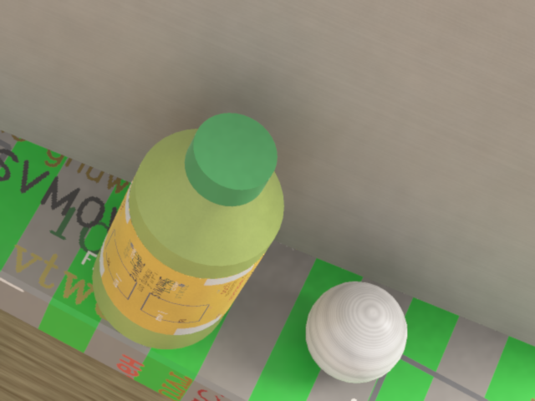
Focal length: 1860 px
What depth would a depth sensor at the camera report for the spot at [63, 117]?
About 727 mm.
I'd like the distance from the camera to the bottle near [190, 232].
About 651 mm.
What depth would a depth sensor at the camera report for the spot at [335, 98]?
About 664 mm.
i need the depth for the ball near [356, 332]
About 710 mm.
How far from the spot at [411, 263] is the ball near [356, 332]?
About 49 mm.
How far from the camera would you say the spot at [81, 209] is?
About 743 mm.
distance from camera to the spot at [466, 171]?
About 679 mm.
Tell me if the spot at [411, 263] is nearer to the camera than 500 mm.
Nope.
